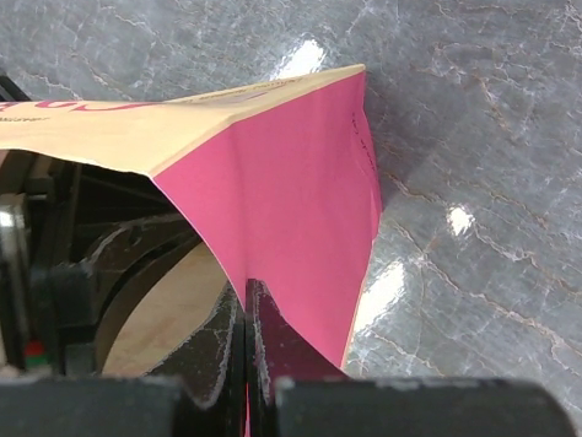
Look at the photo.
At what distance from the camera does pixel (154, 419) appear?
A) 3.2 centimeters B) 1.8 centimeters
A
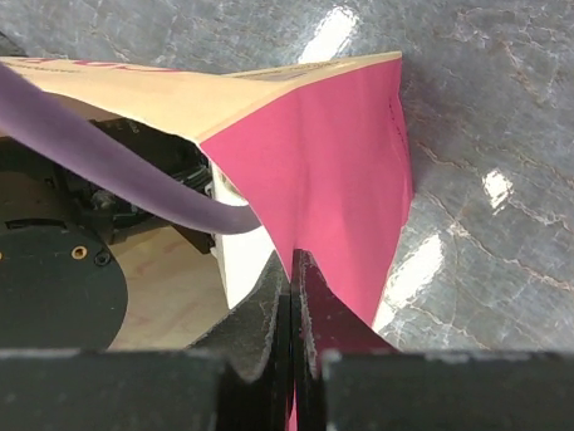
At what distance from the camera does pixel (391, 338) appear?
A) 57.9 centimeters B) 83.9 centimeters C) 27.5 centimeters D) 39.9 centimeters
D
